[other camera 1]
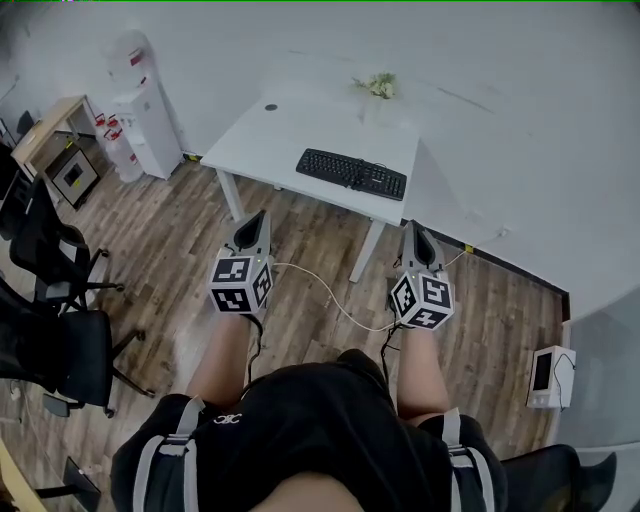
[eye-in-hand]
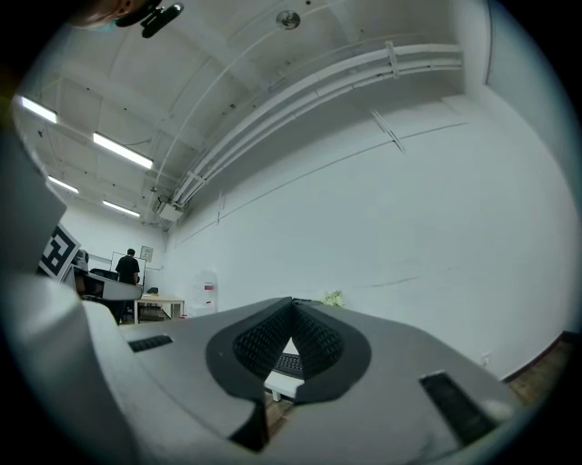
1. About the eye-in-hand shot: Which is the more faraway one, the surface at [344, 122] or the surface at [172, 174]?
The surface at [172, 174]
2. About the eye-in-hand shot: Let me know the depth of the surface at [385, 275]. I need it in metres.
0.76 m
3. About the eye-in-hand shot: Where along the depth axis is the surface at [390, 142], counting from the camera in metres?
0.94 m
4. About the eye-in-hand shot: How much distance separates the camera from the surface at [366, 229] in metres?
0.91 m
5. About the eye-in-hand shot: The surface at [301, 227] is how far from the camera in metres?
1.21 m
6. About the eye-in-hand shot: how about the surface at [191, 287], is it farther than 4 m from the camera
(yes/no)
No
